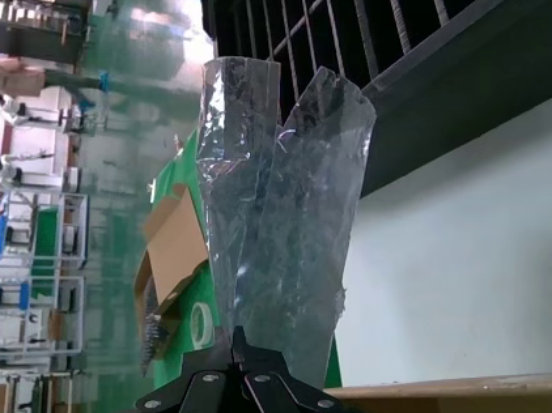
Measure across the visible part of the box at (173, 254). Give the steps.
Physical size: about 31.1 cm
Endpoints: (164, 313), (184, 184)
Apparent size = sqrt((184 - 164)^2 + (313 - 184)^2) = 131 px
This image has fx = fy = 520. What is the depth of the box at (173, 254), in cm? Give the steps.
Distance = focal length * physical size / apparent size = 520 * 31.1 / 131 = 123.5 cm
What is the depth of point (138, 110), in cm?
490.7
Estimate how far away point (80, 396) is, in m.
5.980
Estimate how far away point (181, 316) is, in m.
1.196
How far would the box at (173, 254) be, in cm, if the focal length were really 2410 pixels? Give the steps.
Distance = focal length * physical size / apparent size = 2410 * 31.1 / 131 = 572.1 cm
